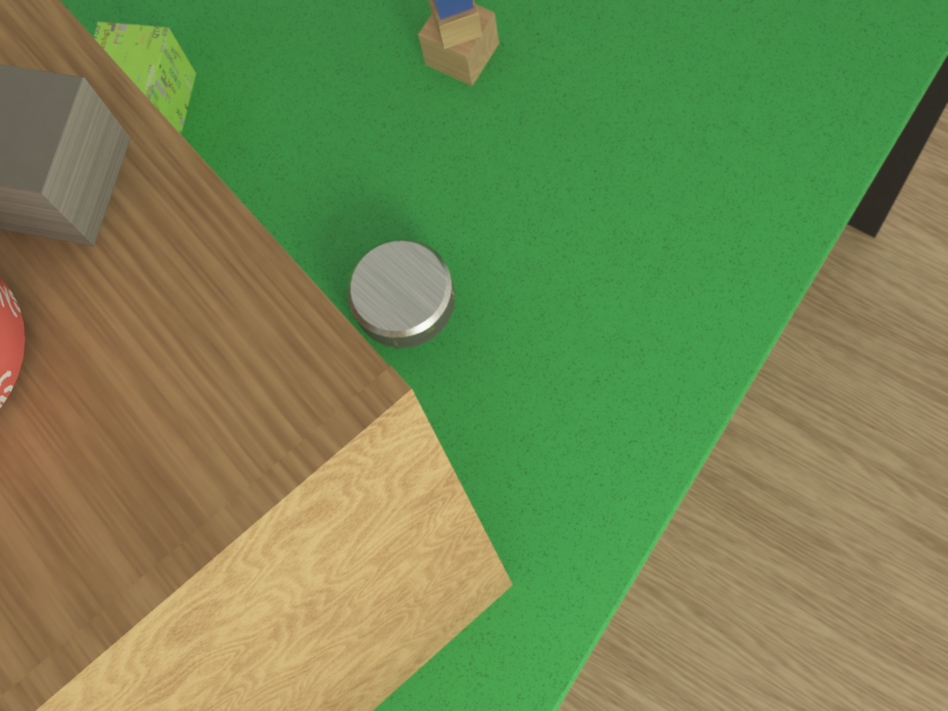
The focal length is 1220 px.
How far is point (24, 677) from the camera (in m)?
0.41
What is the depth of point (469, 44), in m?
1.02
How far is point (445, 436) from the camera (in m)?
0.97
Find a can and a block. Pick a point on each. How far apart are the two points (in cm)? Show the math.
Can: at (401, 293), depth ≈ 97.2 cm
Block: at (457, 26), depth ≈ 99.9 cm
Gap in the image plane ≈ 22.4 cm
Depth gap = 99.9 - 97.2 = 2.7 cm
Distance = sqrt(gap in the image plane^2 + depth gap^2) = sqrt(22.4^2 + 2.7^2) = 22.6 cm
